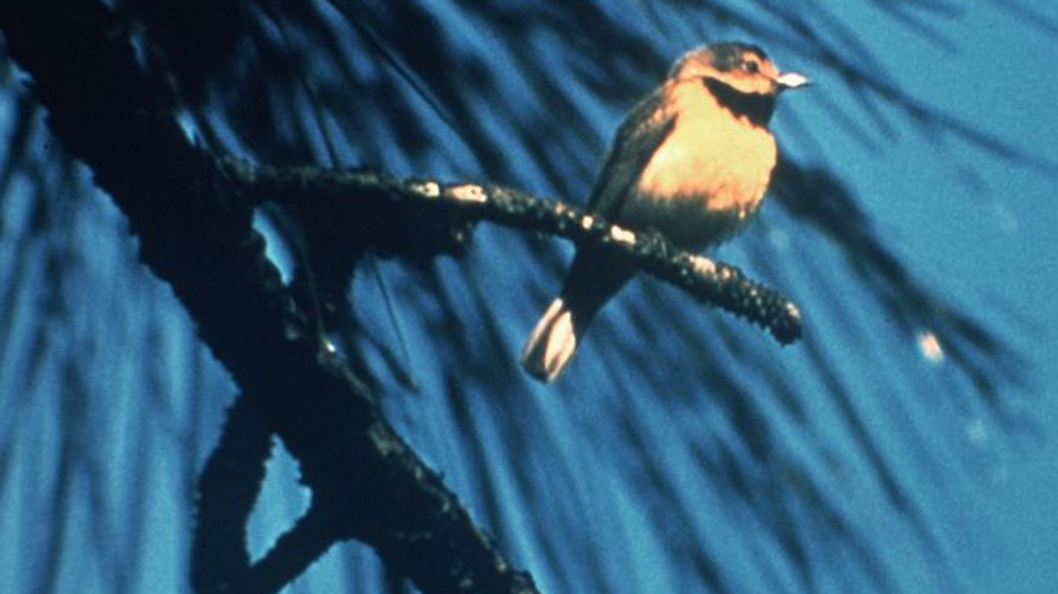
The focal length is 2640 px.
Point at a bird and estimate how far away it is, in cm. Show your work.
Location: (673, 182)
Opposite edges: (528, 373), (764, 52)
Apparent span = sqrt((764 - 528)^2 + (373 - 52)^2) = 398 px
True span ≈ 12.3 cm
Depth = focal length * true span / apparent span = 2640 * 12.3 / 398 = 81.6 cm
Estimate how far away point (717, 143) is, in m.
0.82
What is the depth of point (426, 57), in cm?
48.7
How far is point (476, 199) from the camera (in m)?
0.47
